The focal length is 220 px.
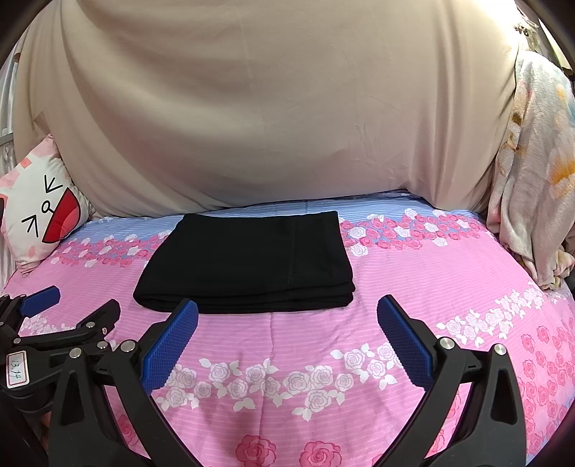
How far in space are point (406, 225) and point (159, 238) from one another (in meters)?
0.532

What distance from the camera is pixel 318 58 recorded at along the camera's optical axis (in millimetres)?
279

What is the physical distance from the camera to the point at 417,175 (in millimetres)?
463

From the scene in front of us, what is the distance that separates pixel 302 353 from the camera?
223 millimetres

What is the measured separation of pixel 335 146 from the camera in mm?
392

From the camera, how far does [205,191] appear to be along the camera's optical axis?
458mm

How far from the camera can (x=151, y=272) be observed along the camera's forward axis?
0.278 m

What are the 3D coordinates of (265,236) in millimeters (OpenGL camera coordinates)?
(-33, 0, -351)

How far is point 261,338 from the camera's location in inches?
9.42

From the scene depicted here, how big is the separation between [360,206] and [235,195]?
287 mm

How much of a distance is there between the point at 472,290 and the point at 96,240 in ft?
2.584

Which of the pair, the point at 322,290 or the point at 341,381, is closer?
the point at 341,381

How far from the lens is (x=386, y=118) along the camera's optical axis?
36.2 cm

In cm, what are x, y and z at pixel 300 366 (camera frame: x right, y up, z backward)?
(1.6, -14.0, -20.7)

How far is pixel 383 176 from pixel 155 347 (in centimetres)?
51.6

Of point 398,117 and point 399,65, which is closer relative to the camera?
point 399,65

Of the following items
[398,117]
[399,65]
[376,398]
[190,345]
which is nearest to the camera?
[376,398]

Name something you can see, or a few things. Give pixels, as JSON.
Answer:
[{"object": "pale flowered blanket", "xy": [532, 172]}]
